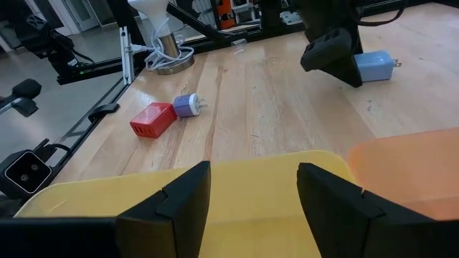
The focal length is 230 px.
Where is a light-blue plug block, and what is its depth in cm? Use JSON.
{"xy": [375, 61], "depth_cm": 32.0}
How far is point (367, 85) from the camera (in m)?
0.326
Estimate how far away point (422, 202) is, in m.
0.184
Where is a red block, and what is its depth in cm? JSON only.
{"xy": [155, 118], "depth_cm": 33.6}
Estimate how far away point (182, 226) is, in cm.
6.5
